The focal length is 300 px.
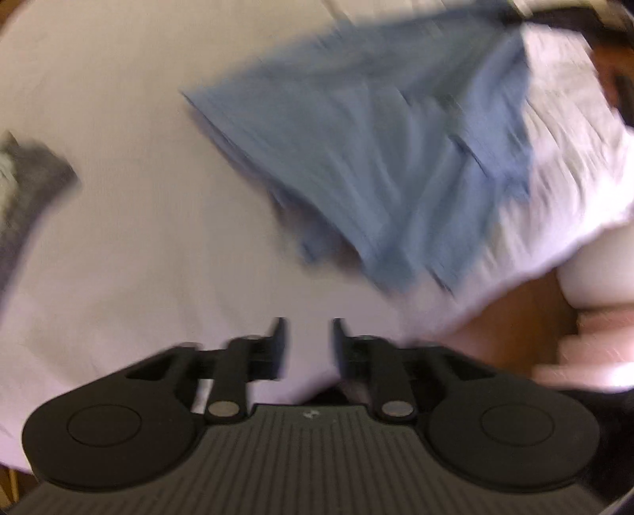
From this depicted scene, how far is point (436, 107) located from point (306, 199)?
189 mm

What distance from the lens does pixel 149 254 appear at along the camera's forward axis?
20.6 cm

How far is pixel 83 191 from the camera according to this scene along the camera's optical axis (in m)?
0.213

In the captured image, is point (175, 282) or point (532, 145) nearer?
point (175, 282)

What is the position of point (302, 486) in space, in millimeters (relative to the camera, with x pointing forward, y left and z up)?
(40, 2, -40)

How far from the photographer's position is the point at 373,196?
0.769 ft

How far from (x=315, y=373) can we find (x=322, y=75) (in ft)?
0.930

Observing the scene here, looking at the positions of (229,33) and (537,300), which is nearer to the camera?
(229,33)

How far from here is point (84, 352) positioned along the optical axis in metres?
0.178

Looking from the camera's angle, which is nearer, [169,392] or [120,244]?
[169,392]

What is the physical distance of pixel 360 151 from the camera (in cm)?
24.3

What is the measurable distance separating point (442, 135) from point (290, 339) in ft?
0.798

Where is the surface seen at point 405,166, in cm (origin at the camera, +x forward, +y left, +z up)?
(24.7, -8.3, 8.0)

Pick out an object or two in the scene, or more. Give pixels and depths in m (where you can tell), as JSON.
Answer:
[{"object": "blue T-shirt", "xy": [377, 159], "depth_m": 0.245}, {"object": "grey striped garment", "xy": [28, 190]}]

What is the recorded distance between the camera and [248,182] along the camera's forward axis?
0.740 ft

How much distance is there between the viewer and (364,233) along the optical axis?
0.728 ft

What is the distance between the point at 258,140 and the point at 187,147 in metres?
0.064

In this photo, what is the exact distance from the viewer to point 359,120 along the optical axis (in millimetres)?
253
